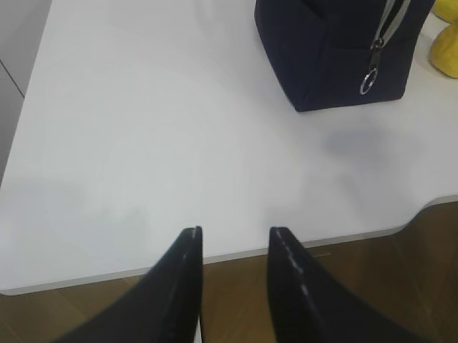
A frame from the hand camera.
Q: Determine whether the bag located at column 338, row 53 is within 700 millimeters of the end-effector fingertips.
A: yes
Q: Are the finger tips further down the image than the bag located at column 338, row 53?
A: Yes.
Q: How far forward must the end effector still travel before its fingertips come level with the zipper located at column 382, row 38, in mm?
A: Something like 289 millimeters.
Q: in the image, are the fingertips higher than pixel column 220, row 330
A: Yes.
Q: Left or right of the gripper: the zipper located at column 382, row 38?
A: The answer is right.
